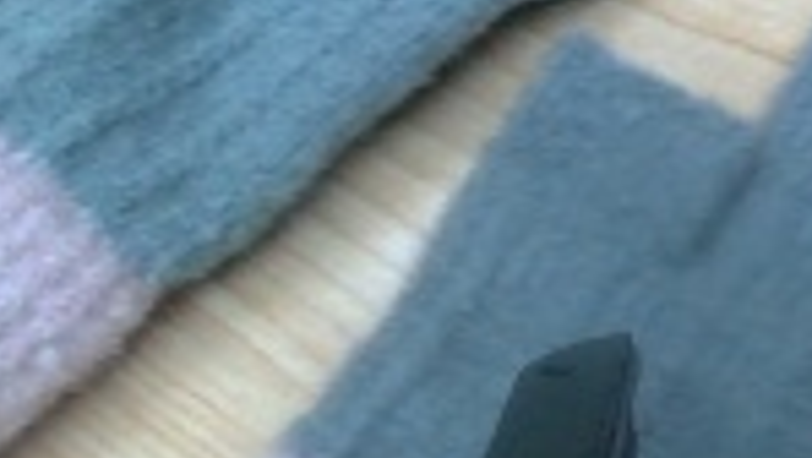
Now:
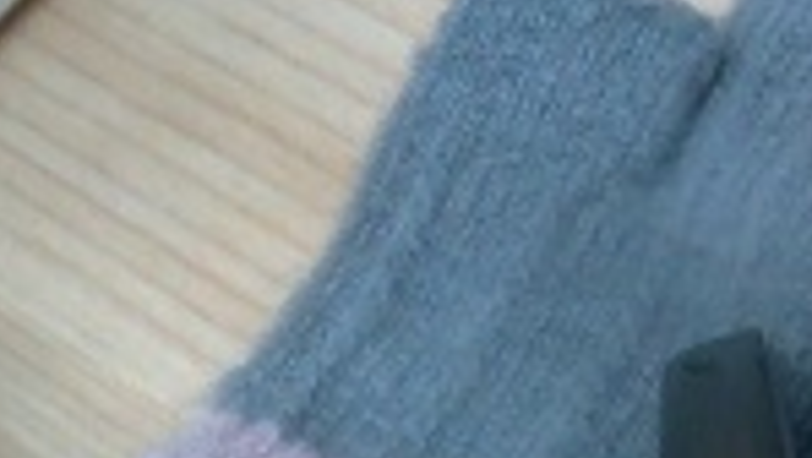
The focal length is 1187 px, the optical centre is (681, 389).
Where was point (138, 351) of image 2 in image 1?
out of view
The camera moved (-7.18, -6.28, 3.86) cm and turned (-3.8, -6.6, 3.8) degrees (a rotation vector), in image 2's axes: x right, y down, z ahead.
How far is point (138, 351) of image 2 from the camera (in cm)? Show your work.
Match in image 1: out of view, so can't triangulate
Depth by eye ≈ 14.7 cm
